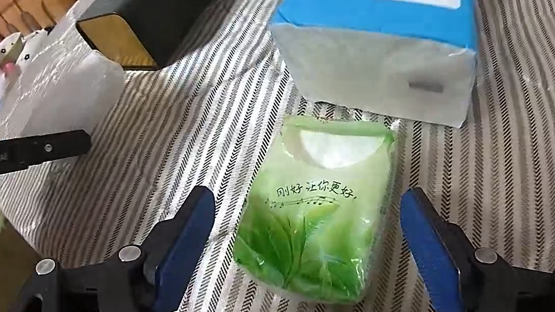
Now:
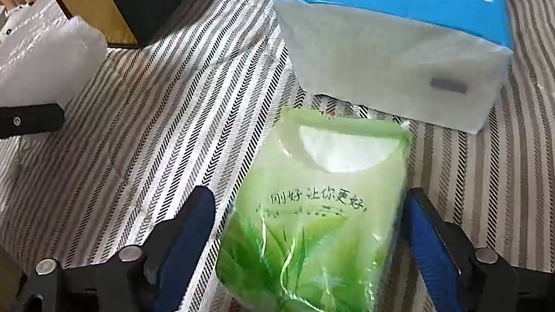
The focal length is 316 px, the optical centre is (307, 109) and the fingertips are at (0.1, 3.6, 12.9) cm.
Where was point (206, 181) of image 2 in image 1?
[225, 183]
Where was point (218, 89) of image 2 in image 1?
[232, 102]
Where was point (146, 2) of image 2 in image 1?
[161, 27]
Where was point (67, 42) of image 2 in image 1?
[90, 73]
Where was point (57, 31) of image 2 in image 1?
[79, 62]
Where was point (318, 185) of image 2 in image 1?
[315, 179]
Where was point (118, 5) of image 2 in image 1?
[135, 32]
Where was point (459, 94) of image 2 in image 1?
[436, 93]
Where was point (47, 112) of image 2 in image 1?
[75, 138]
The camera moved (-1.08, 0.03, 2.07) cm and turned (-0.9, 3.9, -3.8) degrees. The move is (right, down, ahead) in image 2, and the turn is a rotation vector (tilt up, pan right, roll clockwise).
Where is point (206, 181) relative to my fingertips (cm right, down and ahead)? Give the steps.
Same point in image 1: (225, 183)
Lens distortion: small
With the camera's turn undone = (225, 183) rotated by (0.9, -3.9, 3.8) degrees = (197, 173)
Parallax in x = 197 − 206 = -9 px, too small to triangulate
Depth by eye ≈ 13.7 cm
Right of the camera ≈ -4.6 cm
Down from the camera ≈ 3.3 cm
Offset = (right, down, depth) − fingertips = (-4.6, 3.3, 13.7) − (0.1, 3.6, 12.9) = (-4.7, -0.3, 0.8) cm
Between the fingers? maybe
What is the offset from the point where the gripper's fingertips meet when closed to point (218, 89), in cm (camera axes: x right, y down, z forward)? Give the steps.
Same point in image 1: (232, 102)
Lens distortion: small
With the camera's turn undone = (232, 102) rotated by (0.9, -3.9, 3.8) degrees = (210, 91)
Parallax in x = 210 − 218 = -8 px, too small to triangulate
Depth by eye ≈ 16.8 cm
Right of the camera ≈ -4.9 cm
Down from the camera ≈ -1.1 cm
Offset = (right, down, depth) − fingertips = (-4.9, -1.1, 16.8) − (0.1, 3.6, 12.9) = (-5.0, -4.7, 3.9) cm
Between the fingers? no
